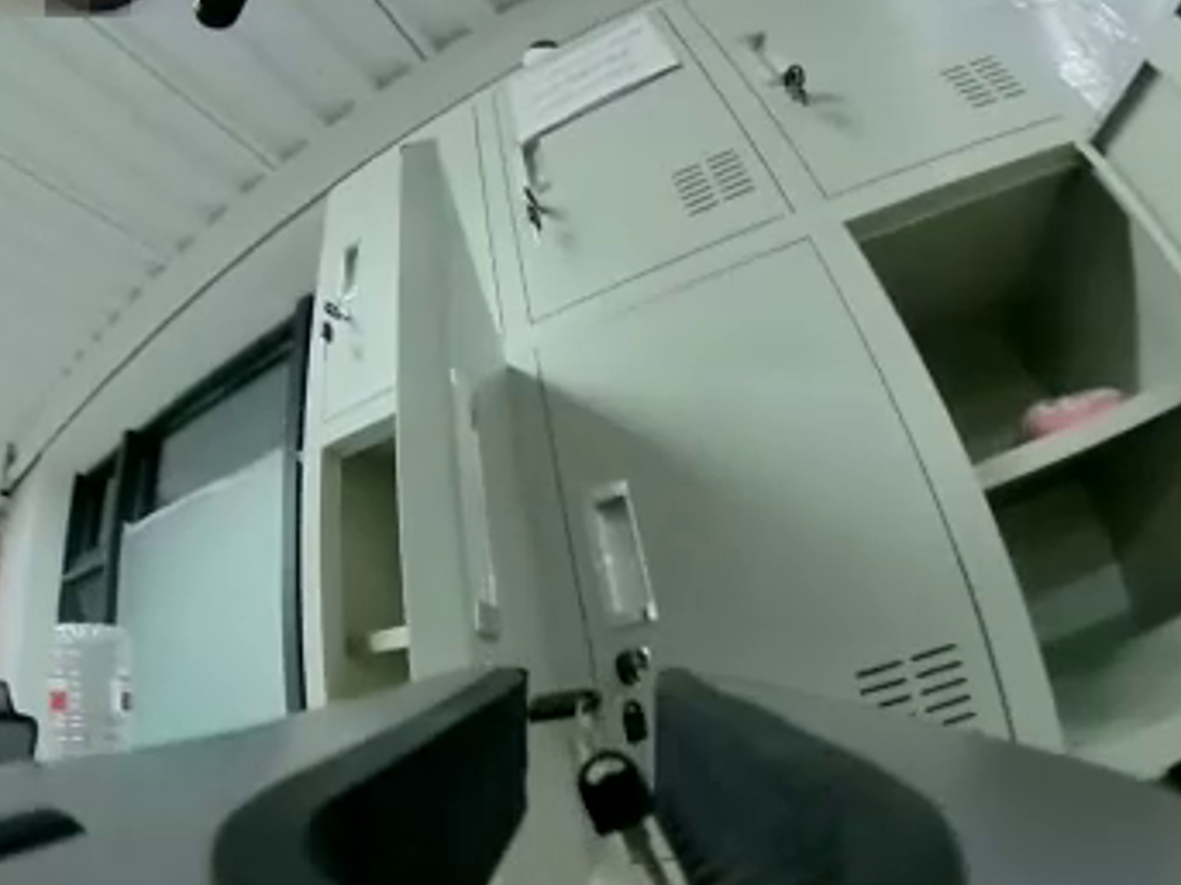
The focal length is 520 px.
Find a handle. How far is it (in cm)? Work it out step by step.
Pixel: (611, 518)
Edges: (606, 488), (632, 619)
Size in pixels = sqrt((632 - 606)**2 + (619 - 488)**2) = 134 px
Real size ~ 10.1 cm
Depth = focal length * real size / size in pixels = 520 * 10.1 / 134 = 39.2 cm
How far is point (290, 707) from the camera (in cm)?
129.5
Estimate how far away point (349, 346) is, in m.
0.61
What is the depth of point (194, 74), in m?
1.32
